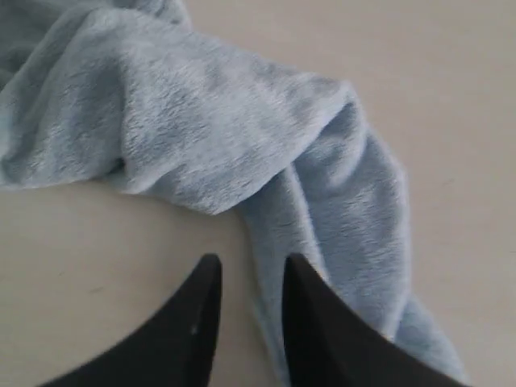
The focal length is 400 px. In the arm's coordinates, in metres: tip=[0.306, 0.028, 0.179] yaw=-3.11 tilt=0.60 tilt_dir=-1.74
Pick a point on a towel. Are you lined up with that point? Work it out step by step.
Towel: pixel (318, 185)
Where the gripper would land if it went straight down: (217, 273)
Error right in the image ≈ 0.068 m
Error up in the image ≈ 0.064 m
Image right, in the arm's axes = (cos(yaw), sin(yaw)) = (cos(-3.11), sin(-3.11)) = (-1.000, -0.032)
Image up, in the arm's axes = (-sin(yaw), cos(yaw)) = (0.032, -1.000)
Move = error right * image right + error up * image up = 0.068 * (-1.000, -0.032) + 0.064 * (0.032, -1.000) = (-0.066, -0.066) m
Goal = tip + move = (0.306, 0.028) + (-0.066, -0.066) = (0.240, -0.038) m
Length of the move = sqrt((-0.066)^2 + (-0.066)^2) = 0.093 m
Lined up (within 0.02 m)? 0.093 >= 0.02, so no
